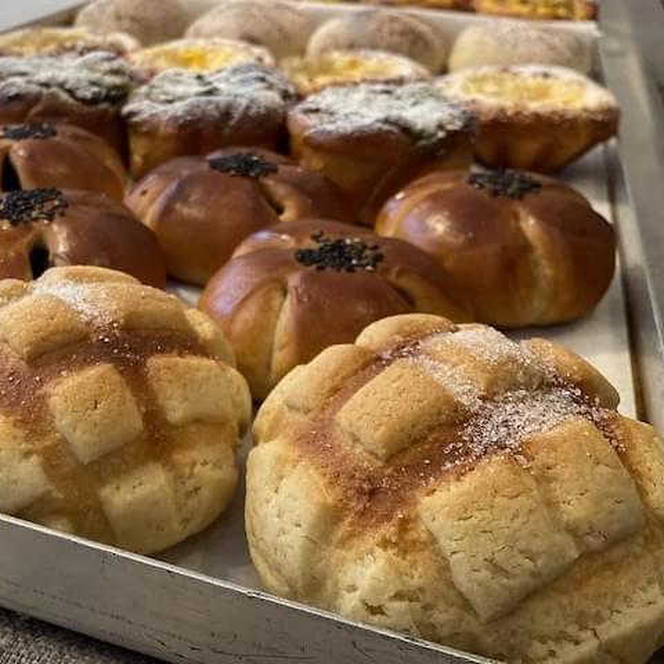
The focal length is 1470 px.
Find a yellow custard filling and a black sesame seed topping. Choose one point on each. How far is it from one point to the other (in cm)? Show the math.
Yellow custard filling: at (526, 90), depth ≈ 71.0 cm
Black sesame seed topping: at (340, 255), depth ≈ 50.2 cm
Gap across the image ≈ 14.9 cm
Depth gap = 71.0 − 50.2 = 20.8 cm
Straight-line distance = √(gap across the image² + depth gap²) = √(14.9² + 20.8²) = 25.6 cm
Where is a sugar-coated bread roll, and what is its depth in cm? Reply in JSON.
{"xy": [72, 408], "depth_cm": 40.6}
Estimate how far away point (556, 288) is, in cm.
53.1
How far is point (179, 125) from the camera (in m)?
0.634
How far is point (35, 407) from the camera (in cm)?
41.1
